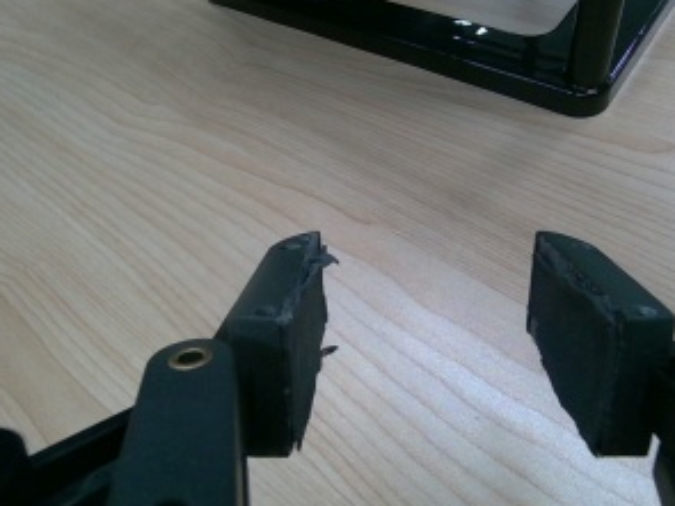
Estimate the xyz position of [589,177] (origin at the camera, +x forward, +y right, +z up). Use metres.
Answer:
(0.192, 0.102, 0.031)

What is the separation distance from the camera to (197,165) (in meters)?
0.254

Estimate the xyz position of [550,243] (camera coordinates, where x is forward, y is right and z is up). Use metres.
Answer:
(0.091, 0.041, 0.002)

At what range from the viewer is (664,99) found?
7.97 inches

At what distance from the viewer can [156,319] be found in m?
0.210

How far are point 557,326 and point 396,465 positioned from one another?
91 mm

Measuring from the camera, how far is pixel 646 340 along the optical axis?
0.066 m

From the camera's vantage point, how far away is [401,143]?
0.746 feet

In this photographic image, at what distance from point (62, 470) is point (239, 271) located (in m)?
0.149

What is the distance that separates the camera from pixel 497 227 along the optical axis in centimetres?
19.1

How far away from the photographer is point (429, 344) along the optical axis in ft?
0.570

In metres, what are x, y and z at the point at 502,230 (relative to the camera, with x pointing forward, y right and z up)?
(0.190, 0.065, 0.009)

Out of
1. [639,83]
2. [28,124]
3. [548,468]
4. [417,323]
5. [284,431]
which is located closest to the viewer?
[284,431]

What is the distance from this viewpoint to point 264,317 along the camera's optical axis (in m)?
0.072

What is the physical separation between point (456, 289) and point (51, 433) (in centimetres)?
15.9

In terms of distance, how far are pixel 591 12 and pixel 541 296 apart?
141mm

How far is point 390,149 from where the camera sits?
0.227 metres

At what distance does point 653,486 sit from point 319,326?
11.5 centimetres

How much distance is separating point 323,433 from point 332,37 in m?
0.215

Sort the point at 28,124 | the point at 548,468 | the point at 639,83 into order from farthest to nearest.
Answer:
1. the point at 28,124
2. the point at 639,83
3. the point at 548,468

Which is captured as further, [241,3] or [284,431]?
[241,3]

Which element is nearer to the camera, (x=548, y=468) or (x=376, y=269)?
(x=548, y=468)

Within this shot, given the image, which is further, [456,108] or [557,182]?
[456,108]
